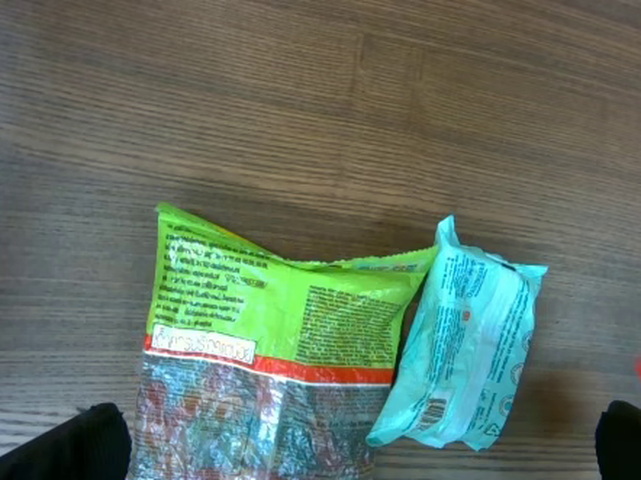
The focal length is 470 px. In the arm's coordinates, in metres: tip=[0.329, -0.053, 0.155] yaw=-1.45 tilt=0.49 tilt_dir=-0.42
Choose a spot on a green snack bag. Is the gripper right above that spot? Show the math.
Green snack bag: at (271, 332)
Going straight down, the gripper lands at: (287, 321)
Offset right in the picture: about -0.008 m
Offset up in the picture: about -0.006 m
Picture right, in the arm's axes = (cos(yaw), sin(yaw)) = (cos(-1.45), sin(-1.45)) = (0.121, -0.993)
Picture up, in the arm's axes = (-sin(yaw), cos(yaw)) = (0.993, 0.121)
Move = offset right * picture right + offset up * picture up = -0.008 * (0.121, -0.993) + (-0.006) * (0.993, 0.121) = (-0.007, 0.007) m
Target = tip + move = (0.329, -0.053) + (-0.007, 0.007) = (0.322, -0.046) m
Length of the move = sqrt((-0.007)^2 + 0.007^2) = 0.010 m
Lined up (within 0.02 m)? 0.010 < 0.02, so yes
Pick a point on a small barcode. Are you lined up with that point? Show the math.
Small barcode: at (432, 414)
Going straight down, the gripper lands at: (287, 321)
Offset right in the picture: about 0.074 m
Offset up in the picture: about -0.050 m
Picture right, in the arm's axes = (cos(yaw), sin(yaw)) = (cos(-1.45), sin(-1.45)) = (0.121, -0.993)
Picture up, in the arm's axes = (-sin(yaw), cos(yaw)) = (0.993, 0.121)
Move = offset right * picture right + offset up * picture up = 0.074 * (0.121, -0.993) + (-0.050) * (0.993, 0.121) = (-0.041, -0.080) m
Target = tip + move = (0.329, -0.053) + (-0.041, -0.080) = (0.288, -0.133) m
Length of the move = sqrt((-0.041)^2 + (-0.080)^2) = 0.090 m
Lined up (within 0.02 m)? 0.090 >= 0.02, so no
